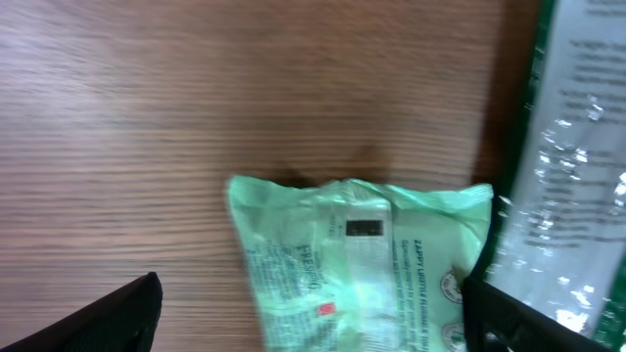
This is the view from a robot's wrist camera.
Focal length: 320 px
Starting at the package at (558, 268) in the picture, which direction, right or left, leads horizontally to the pale green packet at (362, 248)? left
Measured horizontally, which is nearer the right border of the photo: the pale green packet at (362, 248) or the package at (558, 268)? the package
